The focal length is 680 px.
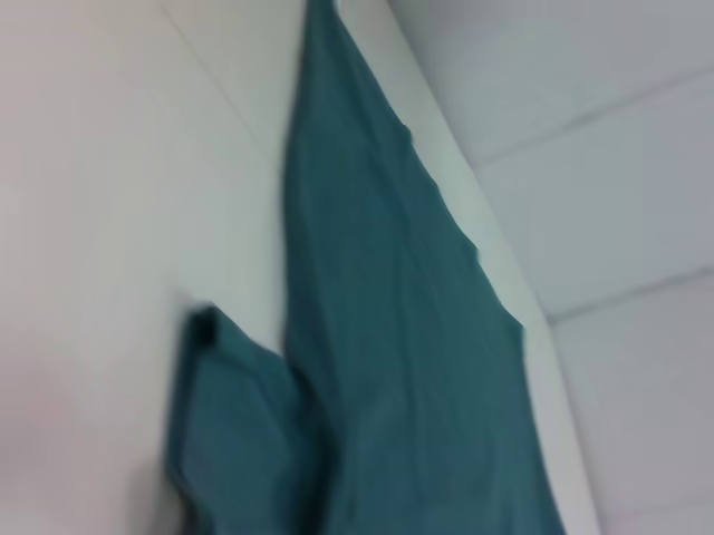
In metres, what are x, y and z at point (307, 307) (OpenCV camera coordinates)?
(-0.022, 0.018, 0.351)

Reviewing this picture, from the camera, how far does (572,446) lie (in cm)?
103.4

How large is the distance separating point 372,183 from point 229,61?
18.4 centimetres

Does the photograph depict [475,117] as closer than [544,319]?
Yes

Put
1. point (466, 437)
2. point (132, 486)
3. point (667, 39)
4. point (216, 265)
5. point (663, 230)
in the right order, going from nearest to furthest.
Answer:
point (132, 486) → point (216, 265) → point (466, 437) → point (667, 39) → point (663, 230)

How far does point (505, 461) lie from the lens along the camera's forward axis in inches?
24.62

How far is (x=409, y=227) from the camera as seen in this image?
23.60 inches

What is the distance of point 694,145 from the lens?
101.0 centimetres

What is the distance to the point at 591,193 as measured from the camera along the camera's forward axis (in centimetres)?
107.9

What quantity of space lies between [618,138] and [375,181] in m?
0.60

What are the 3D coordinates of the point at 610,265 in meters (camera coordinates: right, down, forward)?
(0.449, -0.011, 1.177)

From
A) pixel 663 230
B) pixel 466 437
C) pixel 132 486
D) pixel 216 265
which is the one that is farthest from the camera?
pixel 663 230

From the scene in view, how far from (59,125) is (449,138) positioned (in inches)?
31.19

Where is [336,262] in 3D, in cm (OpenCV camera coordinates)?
(-0.8, -0.6, 42.2)

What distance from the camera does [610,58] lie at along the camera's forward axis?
3.040 feet

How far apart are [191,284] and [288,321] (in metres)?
0.07

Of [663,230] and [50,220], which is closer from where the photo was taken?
[50,220]

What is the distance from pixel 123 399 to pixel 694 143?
1.00m

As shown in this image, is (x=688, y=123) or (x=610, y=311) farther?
(x=610, y=311)

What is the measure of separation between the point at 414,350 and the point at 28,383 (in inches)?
13.37

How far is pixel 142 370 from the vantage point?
0.23 meters

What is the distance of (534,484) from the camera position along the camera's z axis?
69.5cm

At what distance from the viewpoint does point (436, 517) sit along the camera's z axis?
1.394ft
